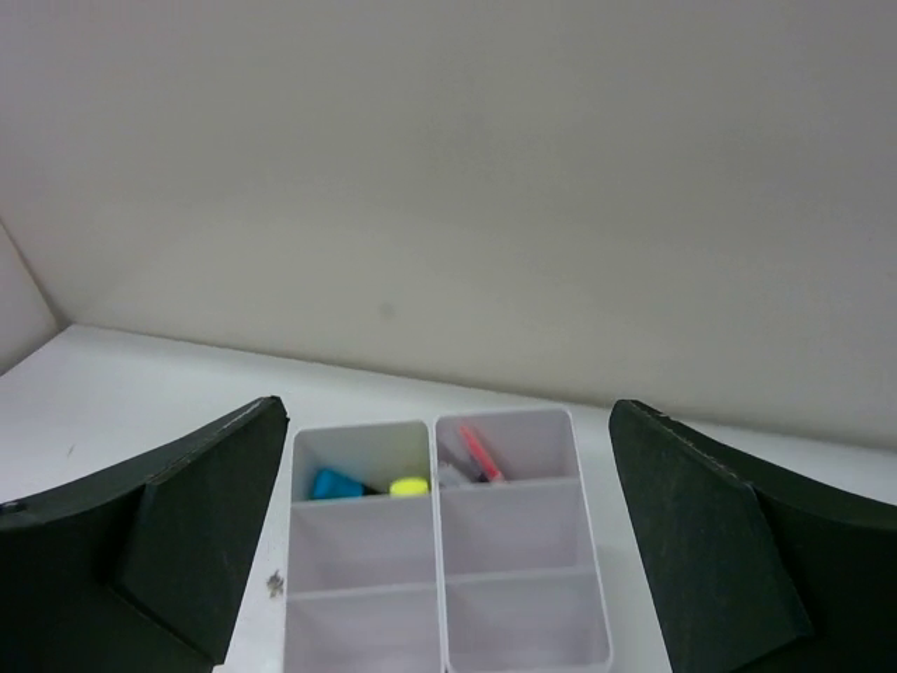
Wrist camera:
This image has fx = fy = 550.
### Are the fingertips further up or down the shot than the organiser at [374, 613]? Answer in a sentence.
The fingertips are further up in the shot.

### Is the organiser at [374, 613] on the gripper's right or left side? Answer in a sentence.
The organiser at [374, 613] lies to the gripper's left.

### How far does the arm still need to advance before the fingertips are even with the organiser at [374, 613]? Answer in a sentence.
The gripper's remaining advance to be level with the organiser at [374, 613] is 0.4 inches.

